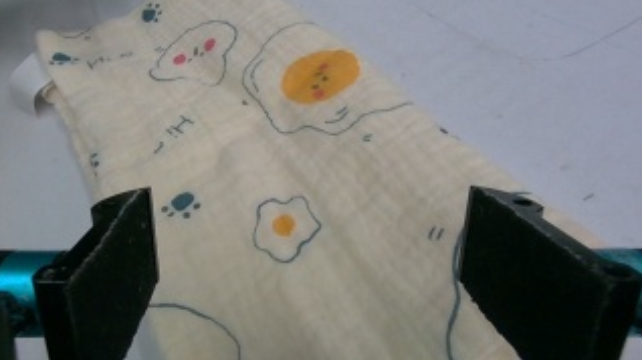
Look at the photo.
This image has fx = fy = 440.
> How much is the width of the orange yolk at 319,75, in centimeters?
3.7
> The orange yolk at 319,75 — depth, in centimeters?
20.1
